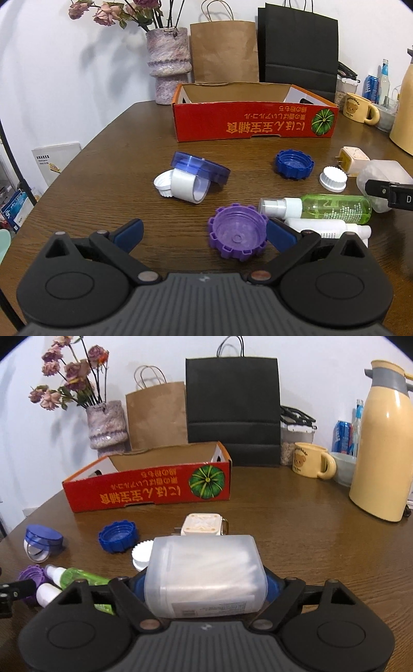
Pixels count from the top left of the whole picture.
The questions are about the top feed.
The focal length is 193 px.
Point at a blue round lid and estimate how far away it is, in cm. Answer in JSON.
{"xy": [204, 168], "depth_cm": 18.9}
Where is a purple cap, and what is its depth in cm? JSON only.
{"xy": [237, 238], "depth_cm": 15.1}
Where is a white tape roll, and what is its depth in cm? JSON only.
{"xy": [190, 188], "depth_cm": 18.6}
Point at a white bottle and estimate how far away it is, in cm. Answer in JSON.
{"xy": [325, 227], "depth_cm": 13.7}
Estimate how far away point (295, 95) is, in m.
0.468
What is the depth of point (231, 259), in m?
0.152
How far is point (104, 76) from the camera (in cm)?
59.6
